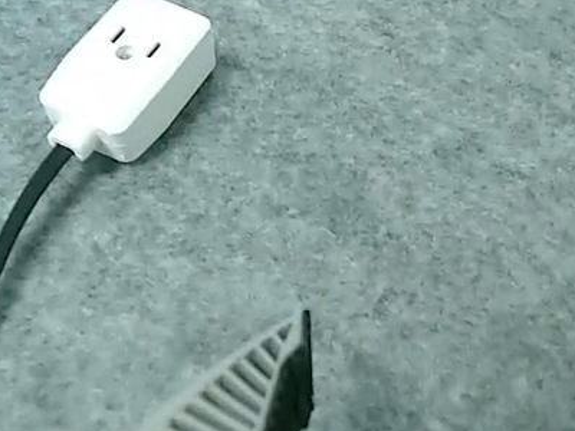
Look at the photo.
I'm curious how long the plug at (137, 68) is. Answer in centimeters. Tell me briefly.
around 5.3 centimetres
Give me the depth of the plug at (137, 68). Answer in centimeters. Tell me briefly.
18.2 centimetres, roughly.
